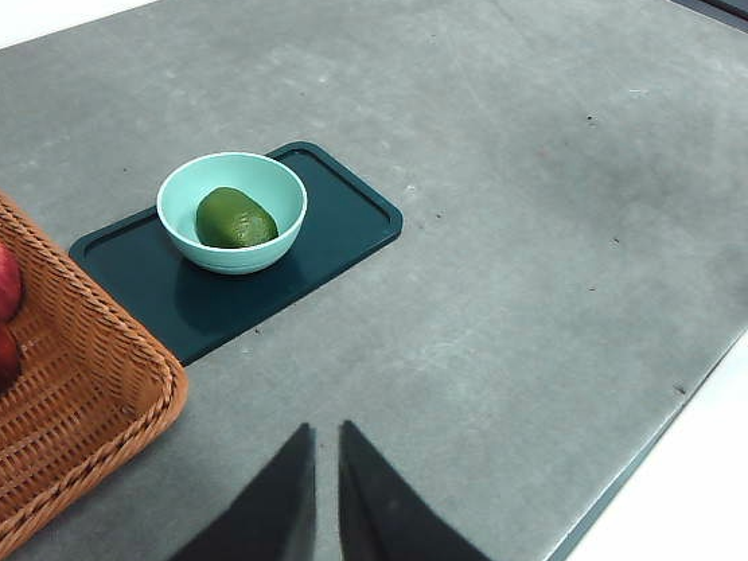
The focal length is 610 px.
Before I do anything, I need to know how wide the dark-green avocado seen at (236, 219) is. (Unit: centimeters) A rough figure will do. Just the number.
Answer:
6
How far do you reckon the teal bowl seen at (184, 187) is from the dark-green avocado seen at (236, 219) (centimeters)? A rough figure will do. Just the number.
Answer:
6
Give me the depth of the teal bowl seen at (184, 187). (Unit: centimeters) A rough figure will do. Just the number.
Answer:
51
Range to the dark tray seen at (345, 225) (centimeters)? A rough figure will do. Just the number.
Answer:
56
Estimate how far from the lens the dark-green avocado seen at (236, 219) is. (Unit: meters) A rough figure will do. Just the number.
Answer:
0.49
